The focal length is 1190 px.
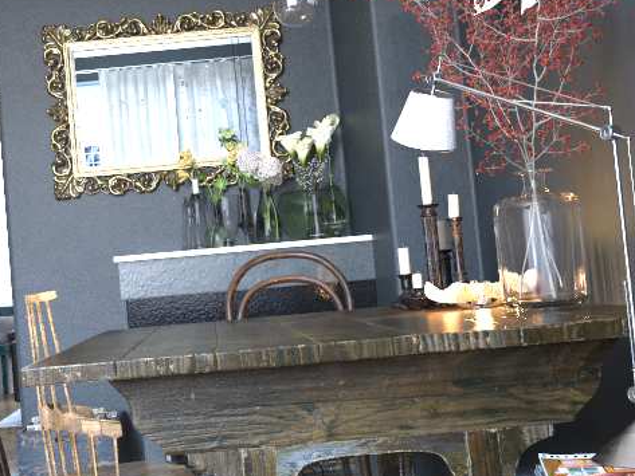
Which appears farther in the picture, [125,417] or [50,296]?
[125,417]

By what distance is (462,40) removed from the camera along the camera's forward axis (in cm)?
415

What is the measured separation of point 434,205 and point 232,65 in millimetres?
2132

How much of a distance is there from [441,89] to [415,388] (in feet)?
7.28

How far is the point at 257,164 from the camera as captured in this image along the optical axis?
190 inches

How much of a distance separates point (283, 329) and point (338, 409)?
501 millimetres

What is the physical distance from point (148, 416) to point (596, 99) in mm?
1386

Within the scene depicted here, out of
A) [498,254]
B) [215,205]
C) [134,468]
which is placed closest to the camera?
[498,254]

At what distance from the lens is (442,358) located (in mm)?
2110

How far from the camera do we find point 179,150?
5.02 meters

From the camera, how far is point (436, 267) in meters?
3.28

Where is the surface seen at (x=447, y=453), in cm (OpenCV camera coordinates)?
(22, 37, 211)

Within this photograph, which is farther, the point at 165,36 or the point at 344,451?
the point at 165,36

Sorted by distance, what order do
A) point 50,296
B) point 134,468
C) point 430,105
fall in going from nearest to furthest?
point 430,105, point 50,296, point 134,468

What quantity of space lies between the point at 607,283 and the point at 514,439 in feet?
2.92

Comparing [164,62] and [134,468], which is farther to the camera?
[164,62]

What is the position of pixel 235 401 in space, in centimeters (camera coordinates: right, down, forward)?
(-14, 28, 207)

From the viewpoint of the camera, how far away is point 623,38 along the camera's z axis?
8.69 feet

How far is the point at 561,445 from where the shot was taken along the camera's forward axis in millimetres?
3416

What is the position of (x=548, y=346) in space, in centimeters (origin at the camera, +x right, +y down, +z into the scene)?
(40, 19, 213)

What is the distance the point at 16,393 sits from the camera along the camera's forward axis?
7872mm

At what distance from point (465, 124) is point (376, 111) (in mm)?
306

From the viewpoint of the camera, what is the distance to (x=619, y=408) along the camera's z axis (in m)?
2.91
